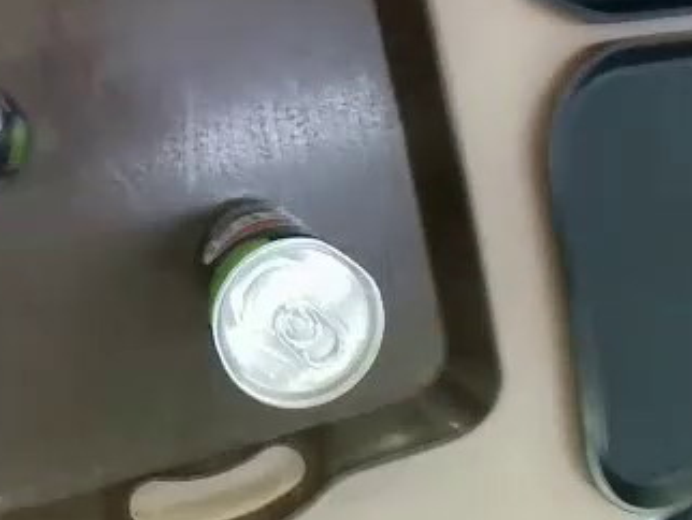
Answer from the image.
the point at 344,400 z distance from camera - 36.6 centimeters
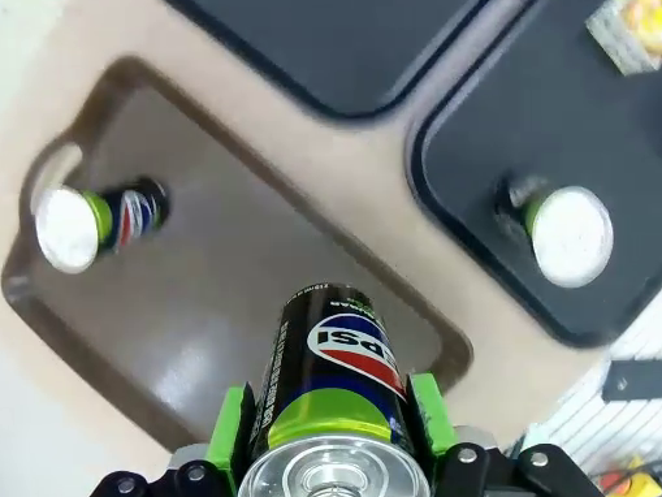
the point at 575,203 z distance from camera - 24.3 centimeters
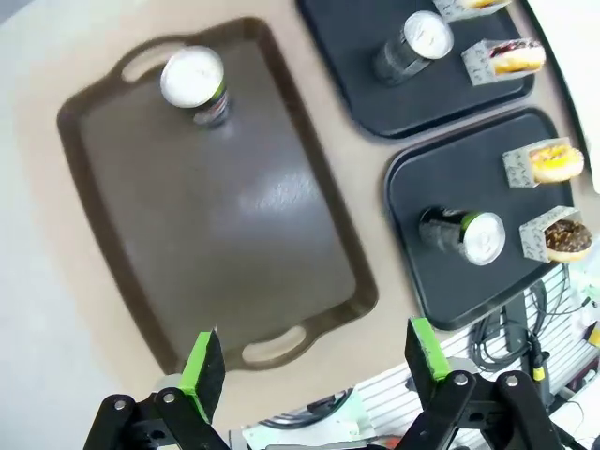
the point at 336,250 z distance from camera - 40.8 centimeters
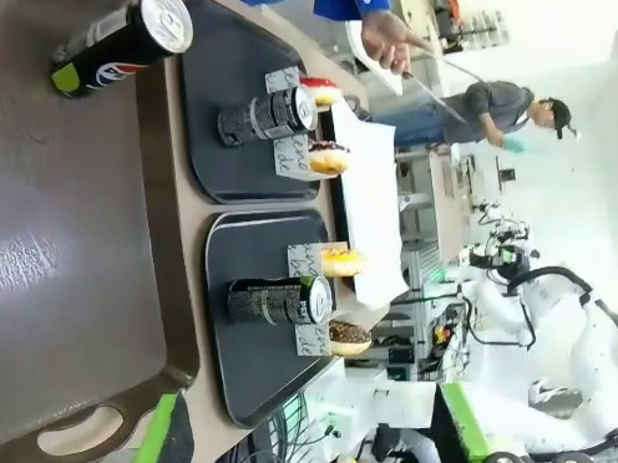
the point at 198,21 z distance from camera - 50.7 centimeters
